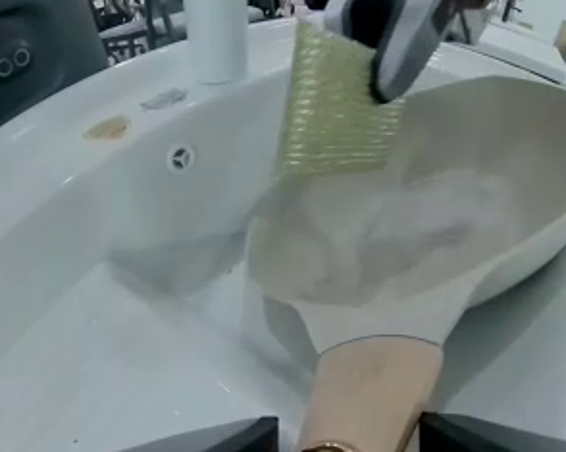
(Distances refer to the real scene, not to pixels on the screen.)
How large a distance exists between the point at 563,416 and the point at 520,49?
83.7 centimetres

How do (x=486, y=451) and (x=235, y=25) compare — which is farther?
(x=235, y=25)

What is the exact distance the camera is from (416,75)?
172 mm

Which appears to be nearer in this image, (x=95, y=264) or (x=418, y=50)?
(x=418, y=50)

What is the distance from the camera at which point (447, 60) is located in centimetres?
31.1

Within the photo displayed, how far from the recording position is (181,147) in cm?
24.4

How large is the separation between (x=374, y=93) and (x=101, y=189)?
0.641 ft

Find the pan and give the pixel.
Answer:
(449, 214)

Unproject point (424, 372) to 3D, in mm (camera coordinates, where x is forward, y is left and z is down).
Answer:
(86, -49, 52)

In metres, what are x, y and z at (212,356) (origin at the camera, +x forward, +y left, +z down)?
(0.140, 0.038, 0.065)

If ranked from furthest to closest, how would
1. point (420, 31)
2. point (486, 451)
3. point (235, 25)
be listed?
1. point (235, 25)
2. point (420, 31)
3. point (486, 451)

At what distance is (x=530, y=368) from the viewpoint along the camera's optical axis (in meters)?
0.10

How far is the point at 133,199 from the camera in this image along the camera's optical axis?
22.4 cm

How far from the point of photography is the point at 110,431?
11.5cm

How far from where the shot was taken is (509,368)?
108mm

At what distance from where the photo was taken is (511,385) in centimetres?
10.1

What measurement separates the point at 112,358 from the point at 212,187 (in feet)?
0.57

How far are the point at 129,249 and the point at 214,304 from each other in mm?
85
